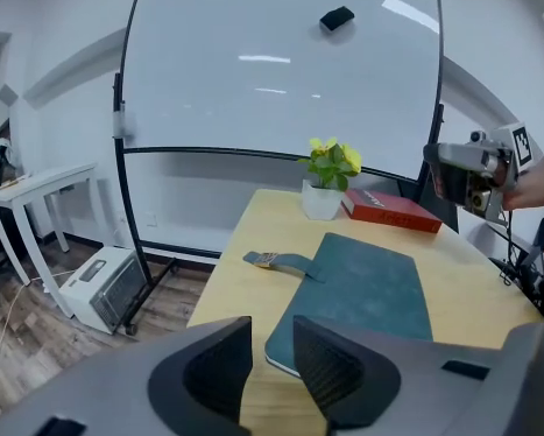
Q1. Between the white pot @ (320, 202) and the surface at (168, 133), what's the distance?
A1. 0.597 m

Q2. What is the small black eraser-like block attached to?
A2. It is on the whiteboard.

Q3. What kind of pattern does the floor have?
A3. The floor has a wood-grain plank pattern.

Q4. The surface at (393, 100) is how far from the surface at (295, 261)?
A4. 0.650 m

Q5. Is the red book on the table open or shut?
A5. The red book is shut.

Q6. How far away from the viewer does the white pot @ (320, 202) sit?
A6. 0.330 m

